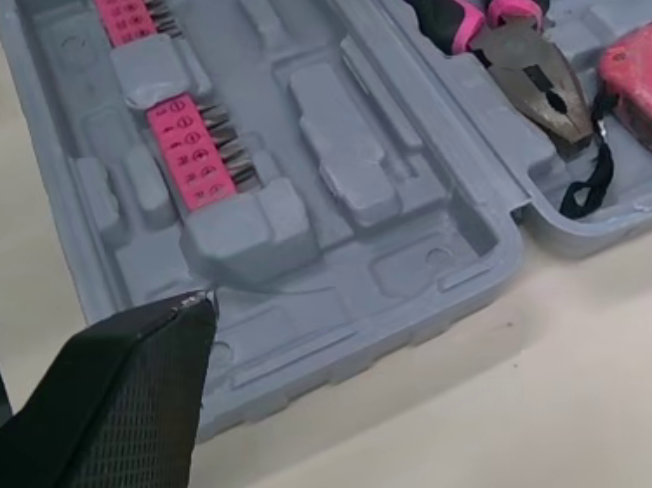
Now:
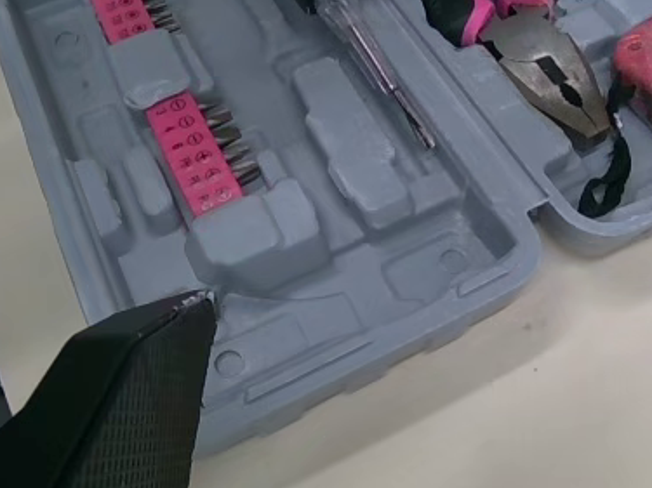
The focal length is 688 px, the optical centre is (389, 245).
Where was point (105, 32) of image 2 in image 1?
[109, 36]
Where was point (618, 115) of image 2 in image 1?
[602, 122]
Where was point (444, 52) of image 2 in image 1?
[434, 60]
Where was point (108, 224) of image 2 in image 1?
[107, 219]
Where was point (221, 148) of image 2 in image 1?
[217, 147]
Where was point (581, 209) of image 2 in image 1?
[563, 210]
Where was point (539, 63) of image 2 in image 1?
[527, 71]
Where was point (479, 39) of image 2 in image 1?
[468, 47]
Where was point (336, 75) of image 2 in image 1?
[330, 80]
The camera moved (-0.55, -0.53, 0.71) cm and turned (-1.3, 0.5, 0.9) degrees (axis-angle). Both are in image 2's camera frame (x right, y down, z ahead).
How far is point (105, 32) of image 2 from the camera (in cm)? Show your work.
Same point in image 1: (109, 36)
Lens distortion: small
With the camera's turn undone = (109, 36) rotated by (1.3, -0.5, -0.9) degrees = (97, 23)
Shift in y = 23 - 32 = -9 px, too small to triangulate
Depth ≈ 23.5 cm
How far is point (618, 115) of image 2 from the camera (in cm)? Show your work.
Same point in image 1: (602, 122)
Lens distortion: small
With the camera's turn undone = (602, 122) rotated by (1.3, -0.5, -0.9) degrees = (594, 103)
Shift in x = 594 - 618 = -24 px
Pixels from centre = 594 - 389 = 205 px
Depth = (focal length × move right - pixels from centre × move ahead) / shift = (688 × (-0.55) - 205 × 0.71) / (-24) = (-378.4 - 145.55) / (-24) = -523.95 / (-24) = 21.8 cm
